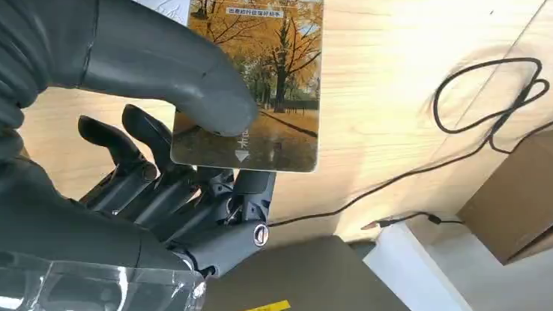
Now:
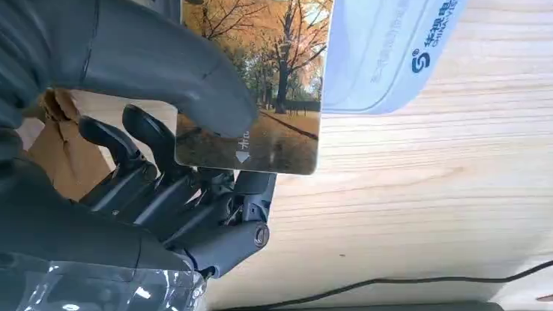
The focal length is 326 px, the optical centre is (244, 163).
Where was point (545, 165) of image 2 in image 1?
[339, 125]
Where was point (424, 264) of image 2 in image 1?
[284, 210]
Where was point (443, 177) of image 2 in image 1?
hidden
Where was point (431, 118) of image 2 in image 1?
hidden
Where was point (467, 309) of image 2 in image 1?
[319, 242]
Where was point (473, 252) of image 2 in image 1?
[314, 195]
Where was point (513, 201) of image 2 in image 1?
[328, 152]
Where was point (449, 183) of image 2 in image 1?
hidden
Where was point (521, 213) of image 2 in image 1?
[335, 161]
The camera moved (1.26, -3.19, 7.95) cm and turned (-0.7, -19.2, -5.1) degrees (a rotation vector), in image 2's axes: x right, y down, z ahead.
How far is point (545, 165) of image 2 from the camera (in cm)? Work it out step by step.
Same point in image 1: (339, 125)
Lens distortion: small
Corrected for the turn = (339, 125) rotated by (0.7, 19.2, 5.1) degrees = (480, 129)
Shift in x = 480 - 545 = -65 px
Pixels from centre = 480 - 244 = 236 px
Depth = (focal length * move right - pixels from centre * move ahead) / shift = (326 * 1.26 - 236 * 7.95) / (-65) = (410.76 - 1876.2) / (-65) = -1465.44 / (-65) = 22.5 cm
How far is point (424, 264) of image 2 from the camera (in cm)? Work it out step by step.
Same point in image 1: (284, 210)
Lens distortion: small
Corrected for the turn = (284, 210) rotated by (0.7, 19.2, 5.1) degrees = (399, 219)
Shift in y = 219 - 264 = -45 px
Pixels from centre = 219 - 163 = 56 px
Depth = (focal length * move down - pixels from centre * move ahead) / shift = (326 * (-3.19) - 56 * 7.95) / (-45) = (-1039.94 - 445.2) / (-45) = -1485.14 / (-45) = 33.0 cm
